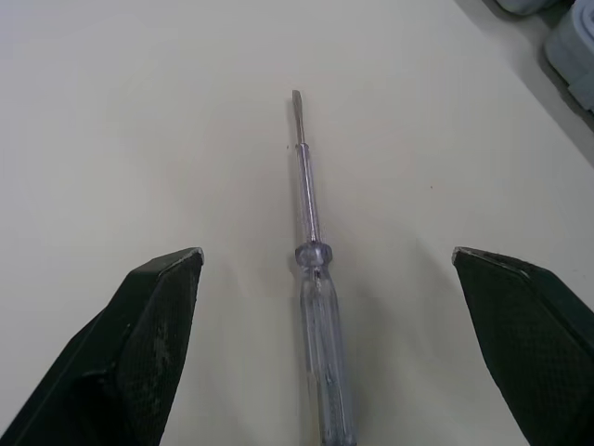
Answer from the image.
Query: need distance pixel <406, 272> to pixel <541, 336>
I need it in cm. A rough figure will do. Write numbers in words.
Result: Six centimetres.
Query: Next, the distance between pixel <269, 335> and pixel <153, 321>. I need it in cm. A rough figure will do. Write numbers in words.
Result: Six centimetres.
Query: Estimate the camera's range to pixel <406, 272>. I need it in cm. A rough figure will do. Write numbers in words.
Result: Thirteen centimetres.
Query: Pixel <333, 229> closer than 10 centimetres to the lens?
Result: No.
